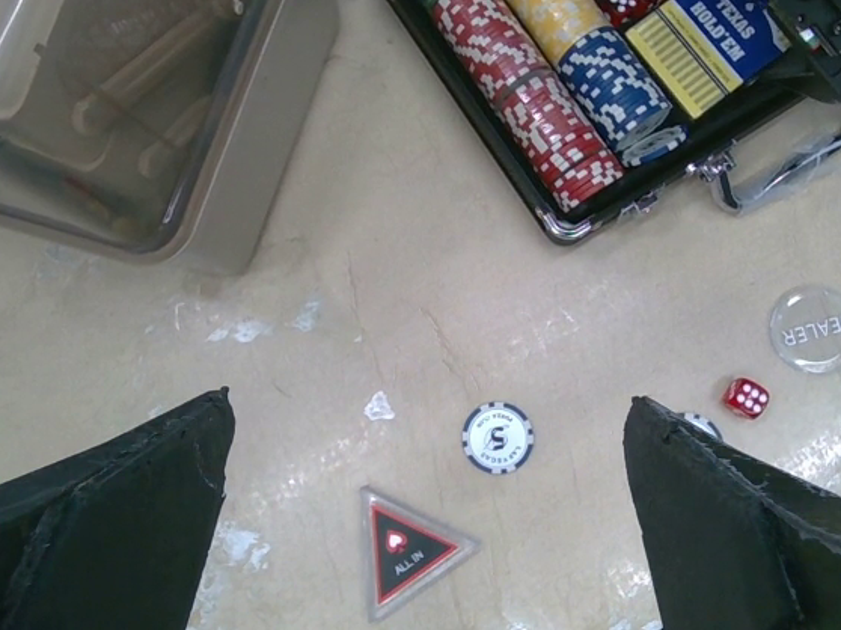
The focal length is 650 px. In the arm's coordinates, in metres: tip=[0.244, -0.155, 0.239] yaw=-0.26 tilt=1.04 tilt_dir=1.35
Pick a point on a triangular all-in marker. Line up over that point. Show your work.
Triangular all-in marker: pixel (415, 547)
Going straight down, the gripper lands at: (470, 420)
Gap right in the picture ≈ -0.031 m
Gap up in the picture ≈ -0.068 m
Picture right, in the arm's axes = (cos(yaw), sin(yaw)) = (cos(-0.26), sin(-0.26)) = (0.966, -0.257)
Picture up, in the arm's axes = (-sin(yaw), cos(yaw)) = (0.257, 0.966)
Move = gap right × picture right + gap up × picture up = -0.031 × (0.966, -0.257) + (-0.068) × (0.257, 0.966) = (-0.047, -0.058) m
New position = tip + move = (0.244, -0.155) + (-0.047, -0.058) = (0.197, -0.213) m
Length of the move = √((-0.047)² + (-0.058)²) = 0.075 m
Lined up before the move (within 0.02 m)? 0.075 ≥ 0.02, so no
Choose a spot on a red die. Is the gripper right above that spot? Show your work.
Red die: pixel (743, 397)
Going straight down, the gripper lands at: (470, 420)
Gap right in the picture ≈ 0.150 m
Gap up in the picture ≈ 0.013 m
Picture right, in the arm's axes = (cos(yaw), sin(yaw)) = (cos(-0.26), sin(-0.26)) = (0.966, -0.257)
Picture up, in the arm's axes = (-sin(yaw), cos(yaw)) = (0.257, 0.966)
Move = gap right × picture right + gap up × picture up = 0.150 × (0.966, -0.257) + 0.013 × (0.257, 0.966) = (0.148, -0.026) m
New position = tip + move = (0.244, -0.155) + (0.148, -0.026) = (0.392, -0.181) m
Length of the move = √(0.148² + (-0.026)²) = 0.150 m
Lined up (within 0.02 m)? 0.150 ≥ 0.02, so no
